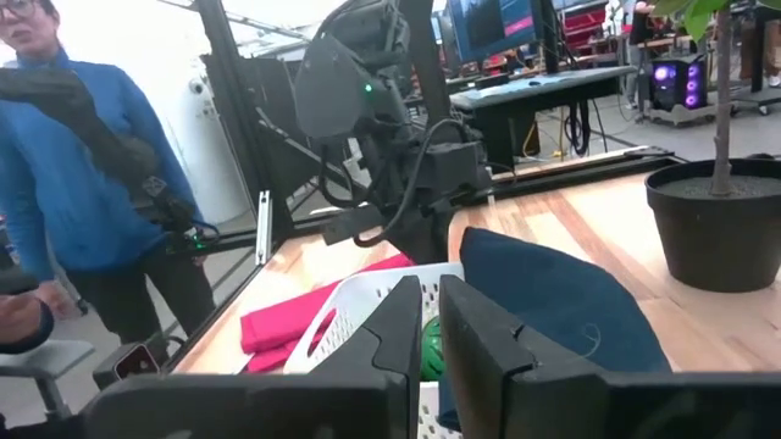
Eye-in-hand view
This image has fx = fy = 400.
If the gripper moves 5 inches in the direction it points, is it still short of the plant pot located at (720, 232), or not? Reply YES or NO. YES.
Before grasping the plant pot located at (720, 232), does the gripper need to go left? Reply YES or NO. NO.
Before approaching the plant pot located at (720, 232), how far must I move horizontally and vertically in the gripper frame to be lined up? Right: 10.8 inches, down: 2.9 inches.
